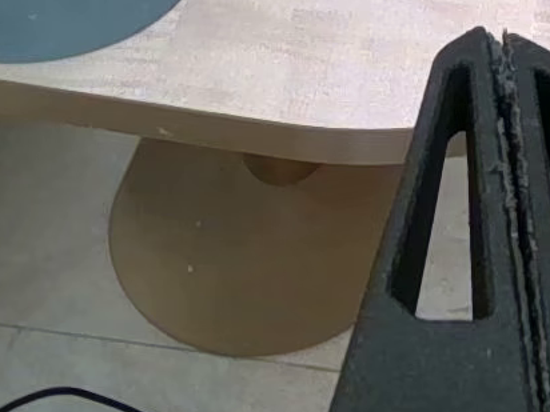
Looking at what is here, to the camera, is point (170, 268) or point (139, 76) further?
point (170, 268)

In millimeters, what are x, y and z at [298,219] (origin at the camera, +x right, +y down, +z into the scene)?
(31, 15, 1094)

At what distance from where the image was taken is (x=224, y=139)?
30.2cm

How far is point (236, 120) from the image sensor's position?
29.2 cm

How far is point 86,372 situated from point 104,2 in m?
0.816

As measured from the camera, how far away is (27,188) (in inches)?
47.42

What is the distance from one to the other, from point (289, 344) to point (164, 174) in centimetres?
27.9

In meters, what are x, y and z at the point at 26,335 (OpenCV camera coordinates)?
(-0.287, 0.147, 1.092)

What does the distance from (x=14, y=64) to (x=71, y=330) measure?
2.685 ft

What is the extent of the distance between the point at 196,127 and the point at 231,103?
0.63 inches

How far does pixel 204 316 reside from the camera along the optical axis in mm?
1062

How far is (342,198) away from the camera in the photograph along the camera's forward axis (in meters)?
1.104

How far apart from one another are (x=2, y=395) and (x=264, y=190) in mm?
375

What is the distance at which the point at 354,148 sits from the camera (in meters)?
0.292

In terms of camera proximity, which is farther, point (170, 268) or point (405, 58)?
point (170, 268)

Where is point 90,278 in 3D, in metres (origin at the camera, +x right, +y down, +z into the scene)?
(-0.222, 0.084, 1.121)

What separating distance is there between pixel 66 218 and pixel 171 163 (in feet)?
0.498

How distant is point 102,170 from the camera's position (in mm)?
1210

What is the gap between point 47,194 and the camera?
3.931 ft

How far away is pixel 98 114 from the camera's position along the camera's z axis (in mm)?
308
